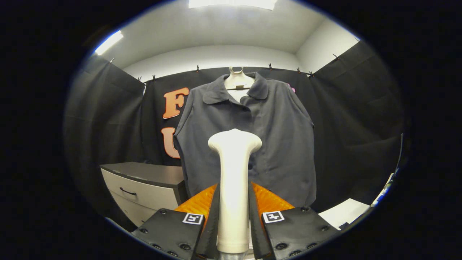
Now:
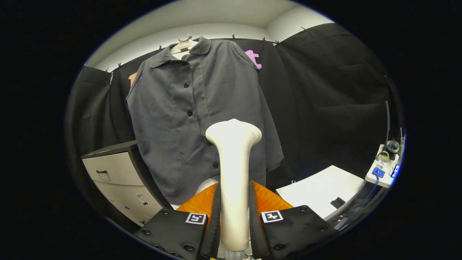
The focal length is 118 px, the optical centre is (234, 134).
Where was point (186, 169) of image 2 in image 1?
hidden
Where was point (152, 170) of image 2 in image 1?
hidden
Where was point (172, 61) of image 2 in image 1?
[231, 103]
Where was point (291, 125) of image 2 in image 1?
[320, 163]
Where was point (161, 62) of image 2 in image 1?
[216, 99]
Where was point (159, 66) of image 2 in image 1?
[215, 104]
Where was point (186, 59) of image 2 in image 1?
[245, 102]
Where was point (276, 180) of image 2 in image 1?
hidden
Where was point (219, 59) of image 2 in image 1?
[278, 109]
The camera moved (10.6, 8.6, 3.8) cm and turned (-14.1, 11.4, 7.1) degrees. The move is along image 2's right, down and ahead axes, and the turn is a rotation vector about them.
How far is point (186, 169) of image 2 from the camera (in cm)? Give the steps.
Same point in image 1: hidden, so can't triangulate
Estimated depth ≈ 30.5 cm
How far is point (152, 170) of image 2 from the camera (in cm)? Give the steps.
Same point in image 1: hidden, so can't triangulate
Estimated depth ≈ 28.1 cm
